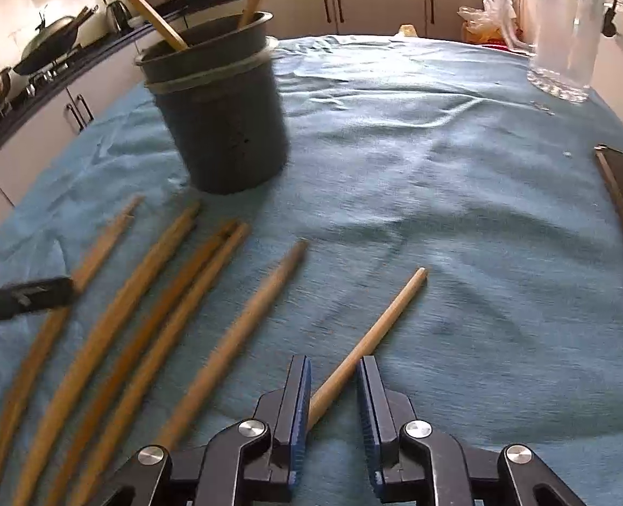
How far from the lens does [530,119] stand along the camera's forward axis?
0.745 feet

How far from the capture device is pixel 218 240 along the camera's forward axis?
0.181 metres

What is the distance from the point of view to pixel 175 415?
0.392 ft

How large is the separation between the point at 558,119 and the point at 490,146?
112mm

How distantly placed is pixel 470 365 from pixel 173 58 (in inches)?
7.80

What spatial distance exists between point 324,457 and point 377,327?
5.8 centimetres

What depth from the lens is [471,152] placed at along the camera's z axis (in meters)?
0.202

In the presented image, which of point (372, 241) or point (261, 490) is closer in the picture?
point (261, 490)

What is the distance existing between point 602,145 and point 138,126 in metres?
0.470

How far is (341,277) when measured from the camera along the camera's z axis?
156mm

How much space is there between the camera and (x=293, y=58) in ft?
1.233

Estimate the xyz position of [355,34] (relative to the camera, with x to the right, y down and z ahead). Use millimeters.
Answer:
(170, -934, 1170)

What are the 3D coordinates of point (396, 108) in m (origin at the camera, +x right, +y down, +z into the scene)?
(0.069, -0.122, 0.251)

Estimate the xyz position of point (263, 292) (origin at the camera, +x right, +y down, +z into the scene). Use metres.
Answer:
(-0.022, 0.018, 0.153)

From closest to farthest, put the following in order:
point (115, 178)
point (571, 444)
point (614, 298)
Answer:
point (571, 444) → point (614, 298) → point (115, 178)

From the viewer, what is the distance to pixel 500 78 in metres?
0.286

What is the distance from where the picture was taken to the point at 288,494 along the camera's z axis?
0.060m

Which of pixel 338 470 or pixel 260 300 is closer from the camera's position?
pixel 338 470

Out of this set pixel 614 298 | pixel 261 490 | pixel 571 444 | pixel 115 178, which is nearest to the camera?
pixel 261 490

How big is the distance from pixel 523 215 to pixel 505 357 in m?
0.090

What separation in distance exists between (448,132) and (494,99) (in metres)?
0.093

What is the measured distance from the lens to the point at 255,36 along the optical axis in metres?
0.146

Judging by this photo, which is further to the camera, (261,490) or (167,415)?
(167,415)
